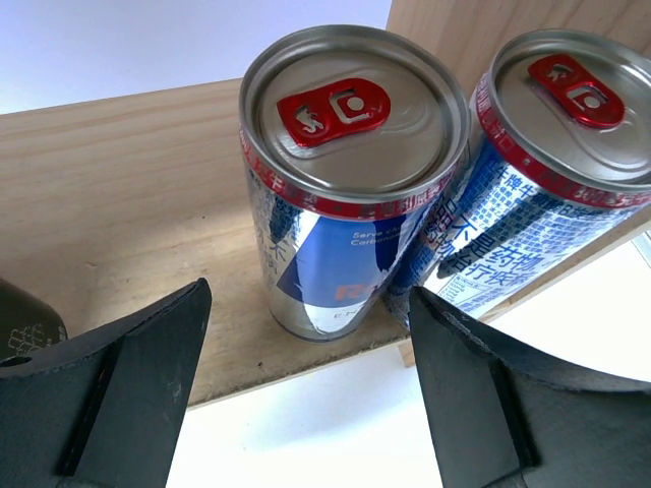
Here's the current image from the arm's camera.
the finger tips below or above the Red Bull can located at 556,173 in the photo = Below.
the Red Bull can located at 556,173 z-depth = 8.5 centimetres.
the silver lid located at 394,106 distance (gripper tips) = 8.0 centimetres.
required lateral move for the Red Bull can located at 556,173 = Right.
